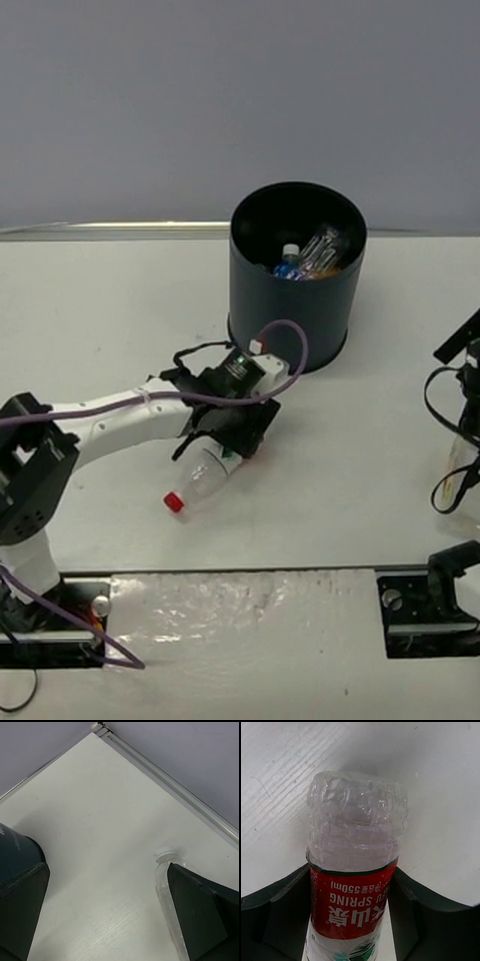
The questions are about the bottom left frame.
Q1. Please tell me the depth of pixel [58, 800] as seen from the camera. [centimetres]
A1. Roughly 54 cm.

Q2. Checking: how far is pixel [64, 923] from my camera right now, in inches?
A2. 16 in or so.

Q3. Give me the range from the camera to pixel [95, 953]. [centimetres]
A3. Estimated at 38 cm.

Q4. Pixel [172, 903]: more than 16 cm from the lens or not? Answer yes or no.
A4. Yes.

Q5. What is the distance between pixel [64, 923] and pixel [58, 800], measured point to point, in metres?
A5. I get 0.32 m.

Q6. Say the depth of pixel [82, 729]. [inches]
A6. 25 in or so.

